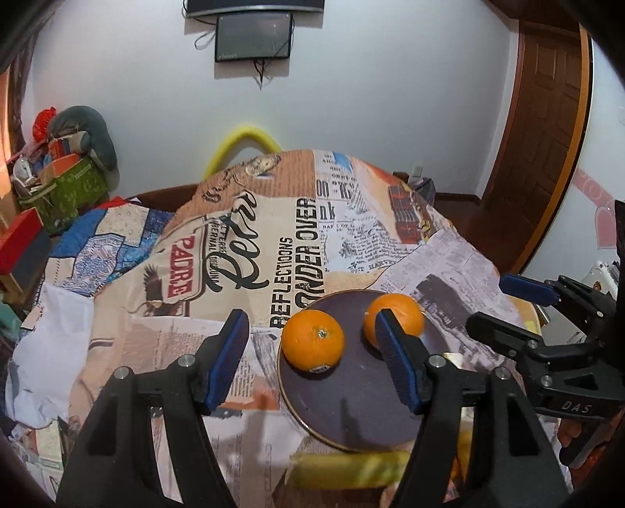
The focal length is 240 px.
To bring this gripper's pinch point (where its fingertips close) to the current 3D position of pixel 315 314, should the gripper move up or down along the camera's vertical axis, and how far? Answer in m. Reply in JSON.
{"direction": "down", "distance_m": 0.025}

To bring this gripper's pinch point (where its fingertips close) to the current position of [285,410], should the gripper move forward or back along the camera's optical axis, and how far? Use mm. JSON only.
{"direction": "forward", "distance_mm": 59}

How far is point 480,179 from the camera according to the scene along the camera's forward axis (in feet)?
6.135

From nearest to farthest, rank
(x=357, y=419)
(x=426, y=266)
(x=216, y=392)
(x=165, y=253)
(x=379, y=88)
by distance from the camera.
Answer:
(x=216, y=392) < (x=357, y=419) < (x=165, y=253) < (x=426, y=266) < (x=379, y=88)

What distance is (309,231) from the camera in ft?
1.494

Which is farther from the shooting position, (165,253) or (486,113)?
(486,113)

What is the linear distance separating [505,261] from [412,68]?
4.978ft

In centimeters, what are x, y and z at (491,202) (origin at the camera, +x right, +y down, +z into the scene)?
(168.9, -47.2, 178.0)

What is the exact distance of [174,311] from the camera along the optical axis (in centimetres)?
25.5

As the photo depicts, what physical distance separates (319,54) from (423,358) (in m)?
1.477

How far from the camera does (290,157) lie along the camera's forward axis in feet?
1.951

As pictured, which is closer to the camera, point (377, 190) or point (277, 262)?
point (277, 262)

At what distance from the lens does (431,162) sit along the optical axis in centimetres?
166.2

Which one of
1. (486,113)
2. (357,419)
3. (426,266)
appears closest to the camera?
(357,419)

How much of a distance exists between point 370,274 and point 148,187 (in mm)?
1533

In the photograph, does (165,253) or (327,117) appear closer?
(165,253)

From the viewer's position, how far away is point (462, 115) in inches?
55.14

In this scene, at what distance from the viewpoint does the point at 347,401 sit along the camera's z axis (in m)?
0.202

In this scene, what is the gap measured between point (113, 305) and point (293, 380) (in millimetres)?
278

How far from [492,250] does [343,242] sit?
1.686m

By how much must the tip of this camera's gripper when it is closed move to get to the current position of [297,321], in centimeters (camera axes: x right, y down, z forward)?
(-1.5, 3.0, 9.0)

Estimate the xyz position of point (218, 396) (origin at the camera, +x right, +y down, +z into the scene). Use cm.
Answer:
(-3.0, 4.6, 6.2)

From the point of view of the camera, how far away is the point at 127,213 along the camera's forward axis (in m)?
0.670

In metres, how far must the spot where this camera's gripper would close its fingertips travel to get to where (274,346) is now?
0.137

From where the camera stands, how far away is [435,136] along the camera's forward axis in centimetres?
150.6

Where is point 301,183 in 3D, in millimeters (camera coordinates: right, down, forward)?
(-27, -160, 541)

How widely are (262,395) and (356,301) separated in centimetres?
15.5
